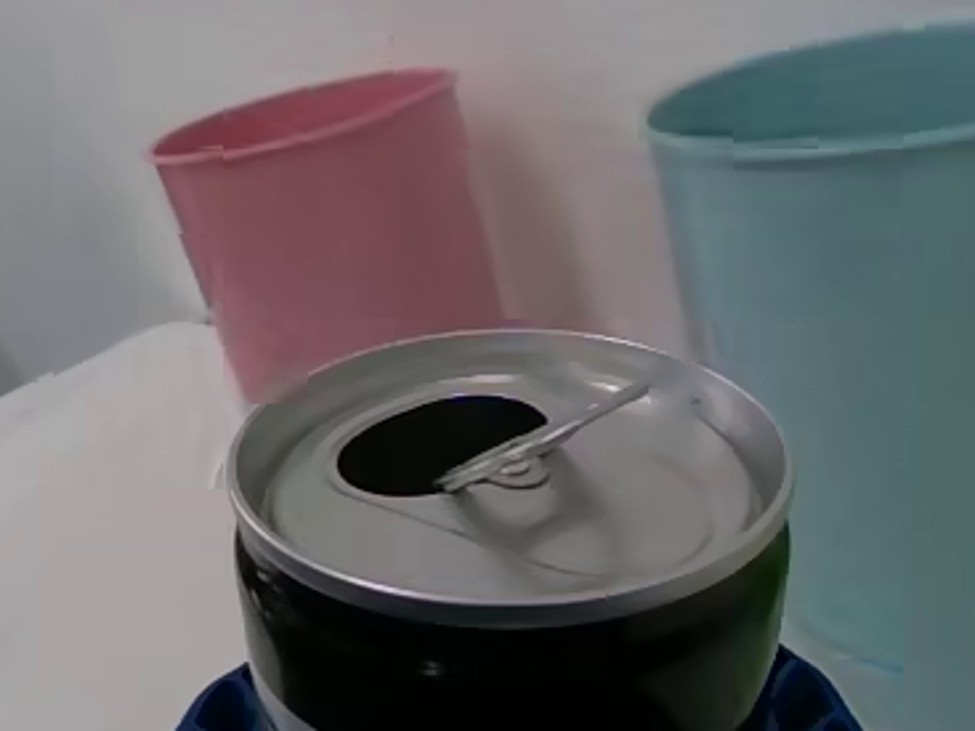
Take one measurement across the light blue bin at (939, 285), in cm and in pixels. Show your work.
True size: about 26.4 cm
Opposite edges: (901, 30), (901, 729)
Size in the image = 729 - 30 = 699 px
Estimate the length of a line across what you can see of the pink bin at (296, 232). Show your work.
True size: about 14.2 cm
Opposite edges: (194, 271), (468, 183)
Size in the image = sqrt((468 - 194)^2 + (271 - 183)^2) = 288 px
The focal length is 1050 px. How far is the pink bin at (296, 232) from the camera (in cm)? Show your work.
Distance = focal length * true size / size in the image = 1050 * 14.2 / 288 = 51.8 cm
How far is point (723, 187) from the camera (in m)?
0.31
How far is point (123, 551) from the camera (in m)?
0.60
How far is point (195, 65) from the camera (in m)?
0.77
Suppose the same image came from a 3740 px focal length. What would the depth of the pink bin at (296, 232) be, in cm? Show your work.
Distance = focal length * true size / size in the image = 3740 * 14.2 / 288 = 184.4 cm
